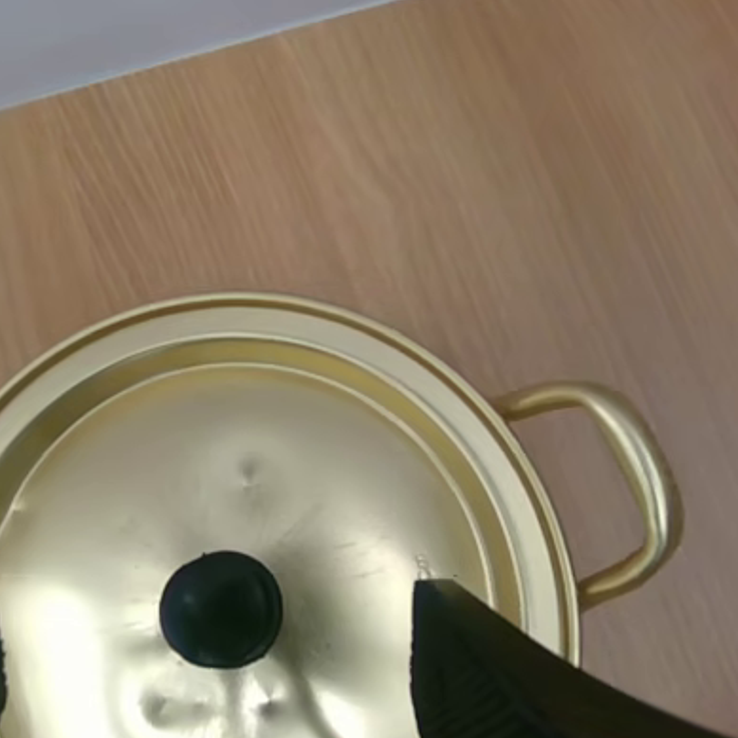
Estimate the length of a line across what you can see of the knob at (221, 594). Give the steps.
Actual span ≈ 2.5 cm
Edges: (221, 551), (221, 668)
Span in the image = 668 - 551 = 117 px
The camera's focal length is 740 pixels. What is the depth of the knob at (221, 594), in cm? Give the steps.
Depth = focal length · actual span / span in the image = 740 · 2.5 / 117 = 15.8 cm
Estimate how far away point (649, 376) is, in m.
0.263
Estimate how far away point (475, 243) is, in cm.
27.5
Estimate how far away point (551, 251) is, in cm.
27.4
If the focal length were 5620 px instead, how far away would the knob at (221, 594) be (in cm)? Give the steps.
Depth = focal length · actual span / span in the image = 5620 · 2.5 / 117 = 120.1 cm
